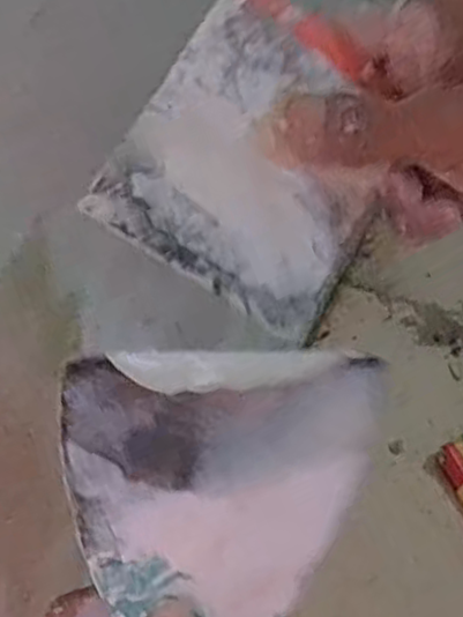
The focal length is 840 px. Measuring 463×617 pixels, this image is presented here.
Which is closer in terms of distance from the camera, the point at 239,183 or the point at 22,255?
the point at 239,183

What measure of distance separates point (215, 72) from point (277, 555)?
15.6cm

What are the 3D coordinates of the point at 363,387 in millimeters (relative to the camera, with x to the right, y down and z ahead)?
(39, 23, 244)

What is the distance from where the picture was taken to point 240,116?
0.281 metres

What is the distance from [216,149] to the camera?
0.276 meters

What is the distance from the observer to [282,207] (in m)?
0.277

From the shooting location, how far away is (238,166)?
0.276m

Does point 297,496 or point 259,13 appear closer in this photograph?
point 297,496

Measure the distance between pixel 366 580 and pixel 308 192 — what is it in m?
0.513

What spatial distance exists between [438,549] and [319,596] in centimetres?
11.5

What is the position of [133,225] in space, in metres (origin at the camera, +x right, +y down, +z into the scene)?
(-0.030, -0.025, 0.261)

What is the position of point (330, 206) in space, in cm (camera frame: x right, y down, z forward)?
(3.3, -3.4, 28.2)

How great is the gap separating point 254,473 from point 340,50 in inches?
5.91

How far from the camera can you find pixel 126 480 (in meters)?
0.218

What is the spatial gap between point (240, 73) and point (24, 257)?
0.128m

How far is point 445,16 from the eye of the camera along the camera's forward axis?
10.69 inches

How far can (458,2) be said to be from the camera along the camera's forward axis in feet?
0.887

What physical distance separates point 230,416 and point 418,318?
2.186 ft

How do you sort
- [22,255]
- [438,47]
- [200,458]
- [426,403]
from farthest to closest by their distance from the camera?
[426,403] → [22,255] → [438,47] → [200,458]

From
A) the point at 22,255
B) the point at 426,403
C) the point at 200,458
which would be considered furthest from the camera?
the point at 426,403

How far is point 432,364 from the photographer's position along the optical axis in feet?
2.720

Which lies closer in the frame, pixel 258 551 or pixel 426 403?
pixel 258 551

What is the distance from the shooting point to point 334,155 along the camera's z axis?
276 millimetres
